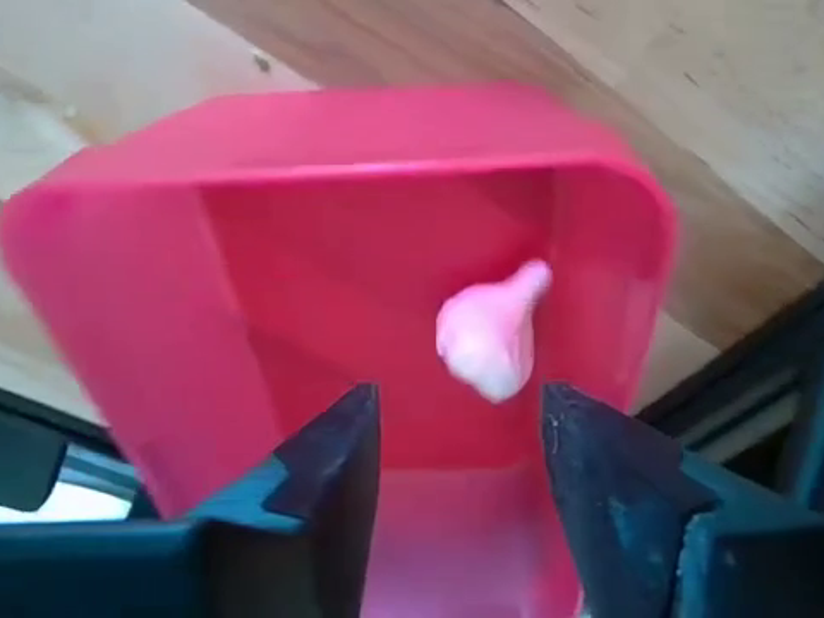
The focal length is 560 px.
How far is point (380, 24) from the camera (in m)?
0.139
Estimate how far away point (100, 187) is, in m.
0.096
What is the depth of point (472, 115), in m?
0.118
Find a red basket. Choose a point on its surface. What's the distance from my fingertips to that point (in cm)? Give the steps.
Where the fingertips would meet: pixel (473, 405), depth ≈ 10.9 cm
Red basket: pixel (242, 249), depth ≈ 18.1 cm
Ahead = object depth − fingertip depth = 18.1 − 10.9 = 7.2 cm
Right of the fingertips ≈ -6.8 cm
Down from the fingertips ≈ -3.8 cm
Straight-line distance = √(ahead² + right² + down²) = √(7.2² + (-6.8)² + (-3.8)²) = 10.6 cm
